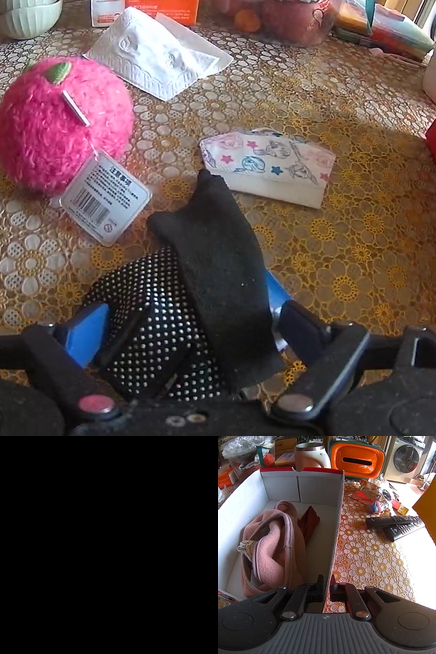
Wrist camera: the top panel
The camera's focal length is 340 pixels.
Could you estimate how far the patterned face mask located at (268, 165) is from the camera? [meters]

approximately 0.251 meters

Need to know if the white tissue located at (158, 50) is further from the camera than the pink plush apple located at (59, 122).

yes

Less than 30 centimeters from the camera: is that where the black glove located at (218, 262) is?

yes

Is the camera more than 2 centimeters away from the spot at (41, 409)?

yes

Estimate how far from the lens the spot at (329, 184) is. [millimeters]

approximately 256 millimeters

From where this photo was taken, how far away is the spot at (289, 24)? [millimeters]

approximately 363 millimeters

